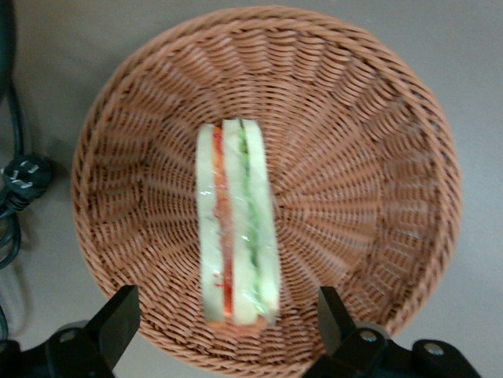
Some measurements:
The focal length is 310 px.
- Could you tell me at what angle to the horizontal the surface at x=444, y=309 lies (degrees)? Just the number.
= 0
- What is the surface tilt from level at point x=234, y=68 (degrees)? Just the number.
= 57
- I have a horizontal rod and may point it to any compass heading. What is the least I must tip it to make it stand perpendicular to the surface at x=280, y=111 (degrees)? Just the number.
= 88
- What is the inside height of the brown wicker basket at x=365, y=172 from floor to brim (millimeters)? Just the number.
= 44
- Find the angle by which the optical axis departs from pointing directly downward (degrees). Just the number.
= 13
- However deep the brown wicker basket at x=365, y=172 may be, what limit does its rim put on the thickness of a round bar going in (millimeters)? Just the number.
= 274
